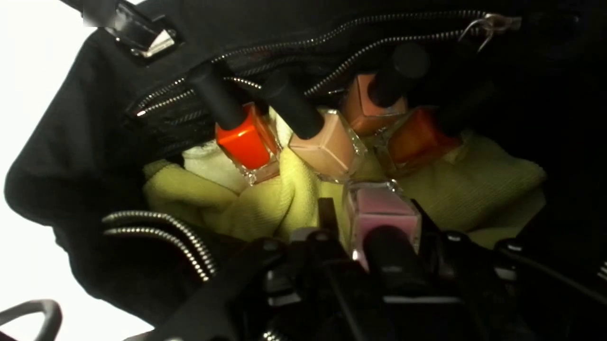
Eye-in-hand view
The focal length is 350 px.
Q: Which is farther out, the surface at (347,40) or the surface at (131,178)? Tell me briefly.
A: I think the surface at (131,178).
Q: Which is farther out, the surface at (116,44) or the surface at (224,95)? Tell me briefly.
A: I think the surface at (224,95).
Q: Which is farther out, the surface at (338,202) or the surface at (267,31)? Tell me briefly.
A: I think the surface at (338,202).
Q: Tell me the distance from the viewpoint to the surface at (299,104). Measure in millimeters. Tell me briefly.
A: Looks like 172 mm.
Q: How much distance lies between the surface at (267,31) and the surface at (338,202), point to point, in millimeters? Tell me briefly.
A: It comes to 102 mm.
